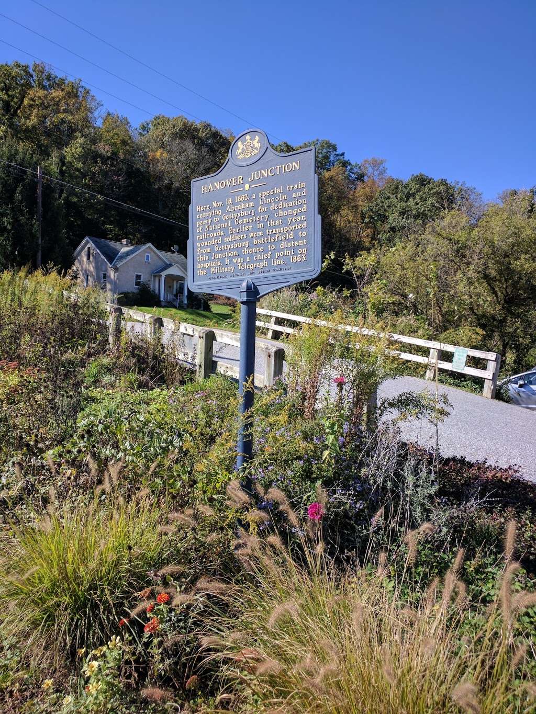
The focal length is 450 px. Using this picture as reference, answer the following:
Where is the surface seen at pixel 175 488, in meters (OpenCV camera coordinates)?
(-0.70, 0.99, 3.36)

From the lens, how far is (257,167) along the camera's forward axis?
376 centimetres

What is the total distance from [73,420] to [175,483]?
5.77 feet

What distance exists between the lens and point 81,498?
3.29m

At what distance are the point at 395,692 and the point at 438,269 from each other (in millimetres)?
16149

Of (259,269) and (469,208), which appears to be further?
(469,208)

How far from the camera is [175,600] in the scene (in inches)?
88.3

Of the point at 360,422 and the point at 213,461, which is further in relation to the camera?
the point at 360,422

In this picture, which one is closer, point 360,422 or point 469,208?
point 360,422

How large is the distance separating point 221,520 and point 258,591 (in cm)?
72

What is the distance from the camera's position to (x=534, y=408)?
33.9 ft

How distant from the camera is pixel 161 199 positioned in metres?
47.2

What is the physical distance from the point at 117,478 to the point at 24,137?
4662 cm

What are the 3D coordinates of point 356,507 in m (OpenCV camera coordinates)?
(0.68, 1.16, 3.43)

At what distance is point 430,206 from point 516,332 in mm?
27429

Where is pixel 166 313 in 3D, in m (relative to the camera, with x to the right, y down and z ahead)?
(-5.88, -2.55, 25.89)

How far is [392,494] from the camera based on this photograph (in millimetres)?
3951

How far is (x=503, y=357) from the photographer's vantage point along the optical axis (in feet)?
54.0

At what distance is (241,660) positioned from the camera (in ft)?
7.19

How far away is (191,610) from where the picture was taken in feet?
8.16

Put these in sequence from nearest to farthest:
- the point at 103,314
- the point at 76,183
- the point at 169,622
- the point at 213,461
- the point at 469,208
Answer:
the point at 169,622
the point at 213,461
the point at 103,314
the point at 469,208
the point at 76,183

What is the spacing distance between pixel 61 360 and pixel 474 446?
6.21 meters

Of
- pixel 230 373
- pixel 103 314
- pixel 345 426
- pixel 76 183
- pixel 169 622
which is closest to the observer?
pixel 169 622
